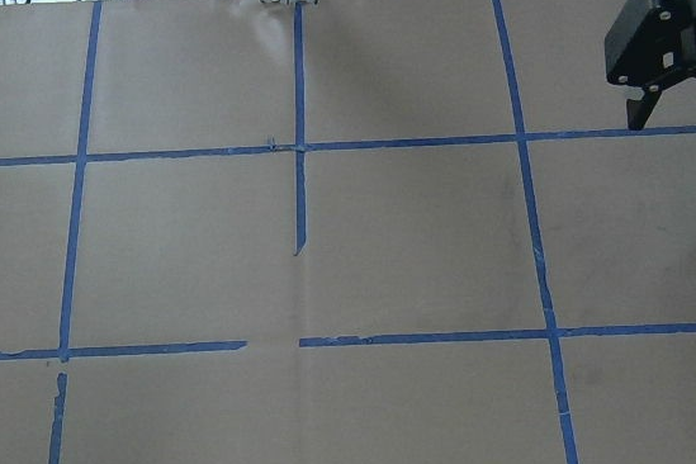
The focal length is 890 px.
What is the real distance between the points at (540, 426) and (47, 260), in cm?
53.3
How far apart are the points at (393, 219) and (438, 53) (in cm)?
23.4
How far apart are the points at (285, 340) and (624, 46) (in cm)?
48.7
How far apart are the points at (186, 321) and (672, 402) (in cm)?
47.7
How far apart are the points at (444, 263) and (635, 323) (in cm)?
19.6
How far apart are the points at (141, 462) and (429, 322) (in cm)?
31.5
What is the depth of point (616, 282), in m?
0.895
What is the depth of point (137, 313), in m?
0.909
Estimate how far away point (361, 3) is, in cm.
106.0
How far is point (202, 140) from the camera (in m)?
0.991
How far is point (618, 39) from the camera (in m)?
0.468
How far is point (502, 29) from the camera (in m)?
1.036
